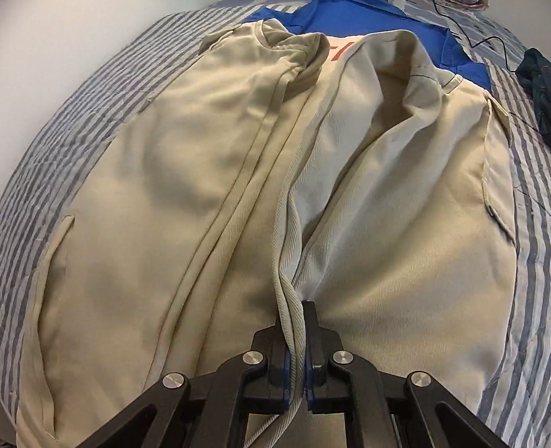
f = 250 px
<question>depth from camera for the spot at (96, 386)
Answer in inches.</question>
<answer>The depth is 3.9 inches.</answer>
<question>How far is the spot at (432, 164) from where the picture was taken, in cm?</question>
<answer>Estimated at 12.8 centimeters.</answer>
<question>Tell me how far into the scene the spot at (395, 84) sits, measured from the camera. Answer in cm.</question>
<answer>Roughly 14.2 centimeters.</answer>
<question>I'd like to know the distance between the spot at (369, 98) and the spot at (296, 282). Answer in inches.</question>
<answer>4.0 inches or so.</answer>
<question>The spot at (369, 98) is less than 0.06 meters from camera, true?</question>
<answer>no</answer>
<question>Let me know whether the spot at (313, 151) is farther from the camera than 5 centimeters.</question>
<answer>yes</answer>
